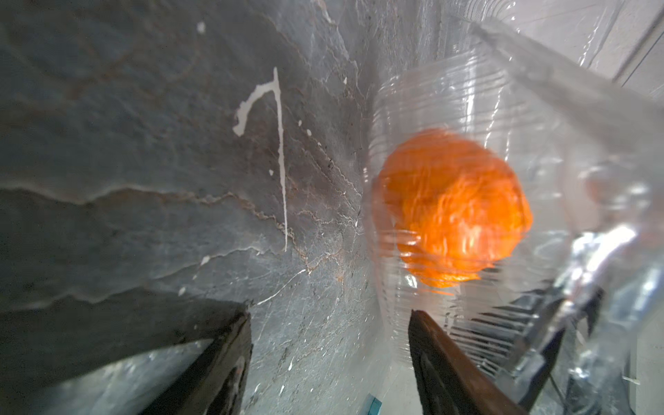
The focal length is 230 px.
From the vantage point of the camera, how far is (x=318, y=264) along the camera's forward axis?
0.137 m

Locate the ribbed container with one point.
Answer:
(431, 108)

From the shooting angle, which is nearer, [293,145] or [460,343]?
[293,145]

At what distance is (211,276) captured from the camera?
76 mm

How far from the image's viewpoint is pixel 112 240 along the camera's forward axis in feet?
0.169

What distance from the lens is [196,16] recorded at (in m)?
0.054

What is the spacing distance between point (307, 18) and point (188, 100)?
0.053 m

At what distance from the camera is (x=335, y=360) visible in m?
0.211

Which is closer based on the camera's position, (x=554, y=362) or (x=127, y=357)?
(x=127, y=357)

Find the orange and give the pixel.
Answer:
[452,208]

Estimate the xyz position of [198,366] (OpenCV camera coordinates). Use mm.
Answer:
(-38, 45, 66)

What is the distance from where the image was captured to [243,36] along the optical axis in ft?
0.213

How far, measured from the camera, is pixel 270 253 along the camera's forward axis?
0.321 feet

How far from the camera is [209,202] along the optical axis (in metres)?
0.069

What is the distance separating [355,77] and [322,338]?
164 millimetres

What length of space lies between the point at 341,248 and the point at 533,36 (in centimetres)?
43.8

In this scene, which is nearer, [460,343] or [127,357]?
[127,357]

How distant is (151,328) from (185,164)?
4.3 centimetres

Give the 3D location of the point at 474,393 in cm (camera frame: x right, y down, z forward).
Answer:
(3.6, 4.5, 5.8)
